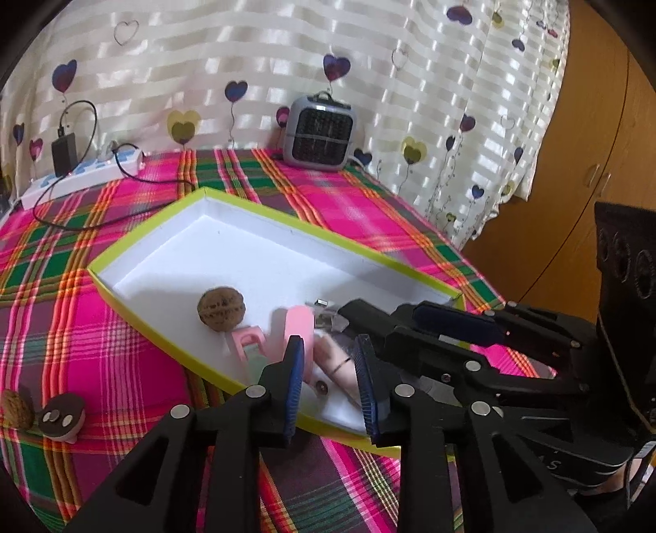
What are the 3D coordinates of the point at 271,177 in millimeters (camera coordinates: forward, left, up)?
(365, 88, 158)

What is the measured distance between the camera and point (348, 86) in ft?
1.365

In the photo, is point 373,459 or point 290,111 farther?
point 290,111

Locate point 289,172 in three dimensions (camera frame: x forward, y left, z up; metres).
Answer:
(0.394, 0.065, 0.177)

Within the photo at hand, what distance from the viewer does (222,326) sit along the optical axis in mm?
150

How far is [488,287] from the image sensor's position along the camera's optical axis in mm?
298

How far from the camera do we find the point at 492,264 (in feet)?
2.818

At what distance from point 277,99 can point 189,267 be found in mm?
391

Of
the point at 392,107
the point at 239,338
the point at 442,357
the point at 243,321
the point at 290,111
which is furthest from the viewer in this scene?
the point at 392,107

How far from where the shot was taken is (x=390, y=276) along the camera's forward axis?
0.226m

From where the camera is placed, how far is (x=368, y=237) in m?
0.302

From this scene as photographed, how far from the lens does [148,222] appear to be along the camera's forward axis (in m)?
0.174

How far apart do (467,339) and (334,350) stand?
0.083 metres

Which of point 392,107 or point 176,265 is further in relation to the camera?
point 392,107

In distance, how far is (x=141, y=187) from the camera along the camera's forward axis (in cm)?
26.8

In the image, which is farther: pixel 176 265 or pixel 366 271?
pixel 366 271

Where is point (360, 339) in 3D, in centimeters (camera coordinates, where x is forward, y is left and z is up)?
(11.5, -1.5, -2.8)

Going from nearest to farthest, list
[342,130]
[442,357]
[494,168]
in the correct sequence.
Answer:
[442,357]
[342,130]
[494,168]

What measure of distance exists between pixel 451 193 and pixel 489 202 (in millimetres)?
143

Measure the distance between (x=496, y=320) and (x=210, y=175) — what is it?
1.284ft

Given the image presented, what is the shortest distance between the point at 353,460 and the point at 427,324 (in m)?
0.096

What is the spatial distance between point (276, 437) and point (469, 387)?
0.078 metres

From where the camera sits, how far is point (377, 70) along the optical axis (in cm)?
38.2
